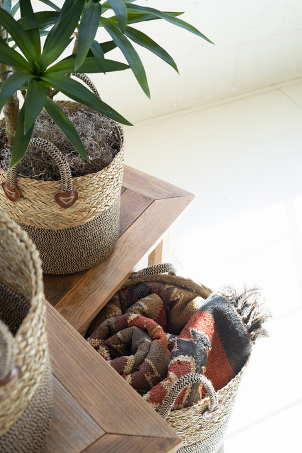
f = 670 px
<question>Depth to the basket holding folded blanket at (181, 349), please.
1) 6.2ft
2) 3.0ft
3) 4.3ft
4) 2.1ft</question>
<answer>3)</answer>
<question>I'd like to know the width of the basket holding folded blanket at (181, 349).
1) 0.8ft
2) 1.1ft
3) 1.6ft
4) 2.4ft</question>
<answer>2)</answer>
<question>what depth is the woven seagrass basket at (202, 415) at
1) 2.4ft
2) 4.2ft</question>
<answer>2)</answer>
